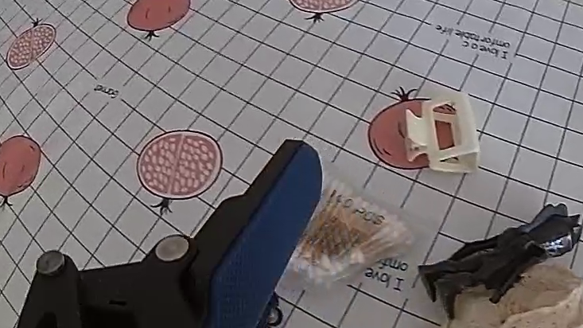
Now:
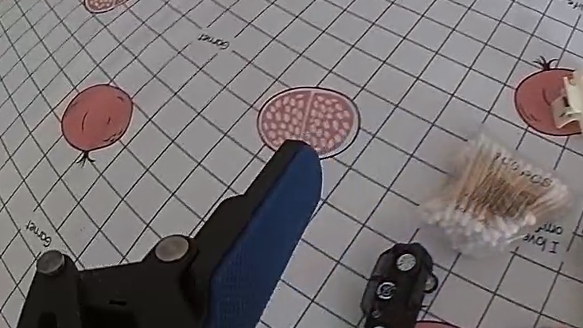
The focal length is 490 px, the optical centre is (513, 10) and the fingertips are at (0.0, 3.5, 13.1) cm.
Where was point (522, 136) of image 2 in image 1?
[372, 171]
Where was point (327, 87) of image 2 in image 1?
[196, 129]
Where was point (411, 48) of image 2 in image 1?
[274, 87]
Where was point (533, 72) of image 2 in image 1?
[390, 104]
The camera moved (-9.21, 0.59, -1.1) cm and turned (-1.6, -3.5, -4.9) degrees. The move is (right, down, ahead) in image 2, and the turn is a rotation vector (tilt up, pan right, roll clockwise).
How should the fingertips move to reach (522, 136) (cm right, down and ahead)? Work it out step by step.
Same point in image 1: (372, 171)
Lens distortion: too large to triangulate
Depth ≈ 33.3 cm
Right of the camera ≈ 0.6 cm
Down from the camera ≈ 8.8 cm
From the fingertips = (right, down, depth) - fingertips = (0.6, 8.8, 33.3) - (0.0, 3.5, 13.1) = (0.6, 5.3, 20.2) cm
Between the fingers? no
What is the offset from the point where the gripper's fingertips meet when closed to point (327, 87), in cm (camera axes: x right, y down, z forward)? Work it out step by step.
Same point in image 1: (196, 129)
Lens distortion: too large to triangulate
Depth ≈ 33.0 cm
Right of the camera ≈ -13.3 cm
Down from the camera ≈ 5.5 cm
From the fingertips = (right, down, depth) - fingertips = (-13.3, 5.5, 33.0) - (0.0, 3.5, 13.1) = (-13.3, 2.0, 19.9) cm
Between the fingers? no
